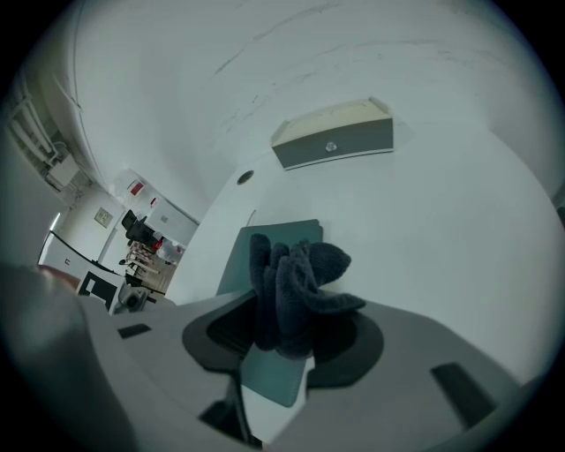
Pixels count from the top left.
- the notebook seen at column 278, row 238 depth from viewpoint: 180 millimetres
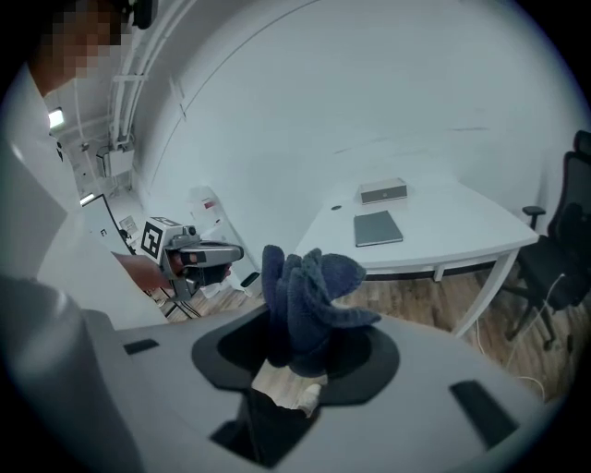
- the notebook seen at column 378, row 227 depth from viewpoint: 446 millimetres
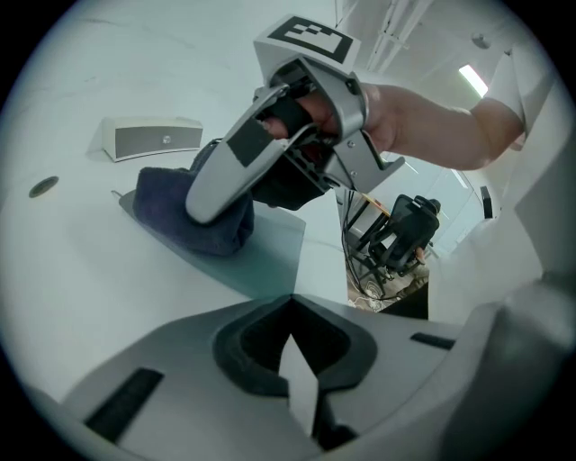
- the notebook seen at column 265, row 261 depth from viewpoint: 136 millimetres
